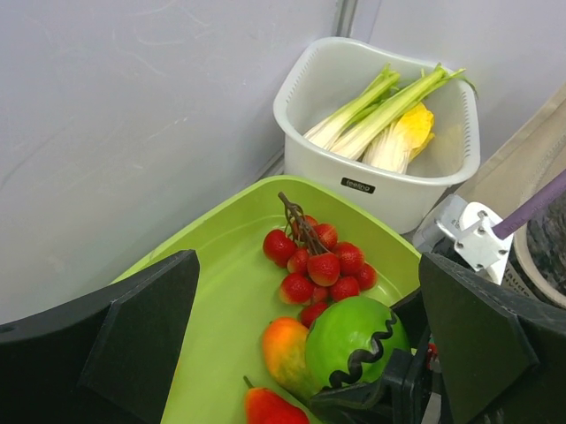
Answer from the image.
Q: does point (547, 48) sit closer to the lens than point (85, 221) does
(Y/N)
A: N
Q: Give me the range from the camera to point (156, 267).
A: 13 cm
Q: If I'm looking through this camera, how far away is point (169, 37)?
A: 37 cm
